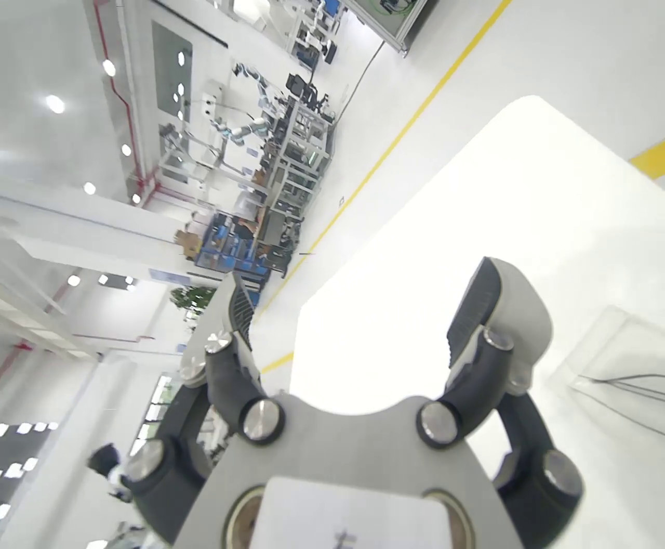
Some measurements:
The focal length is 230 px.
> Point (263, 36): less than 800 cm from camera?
yes
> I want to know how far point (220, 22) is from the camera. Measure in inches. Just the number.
181.9
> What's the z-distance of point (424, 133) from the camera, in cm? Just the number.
185.1
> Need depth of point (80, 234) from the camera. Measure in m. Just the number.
4.322
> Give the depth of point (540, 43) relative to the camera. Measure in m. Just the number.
1.191
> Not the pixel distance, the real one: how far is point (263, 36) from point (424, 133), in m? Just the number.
5.223
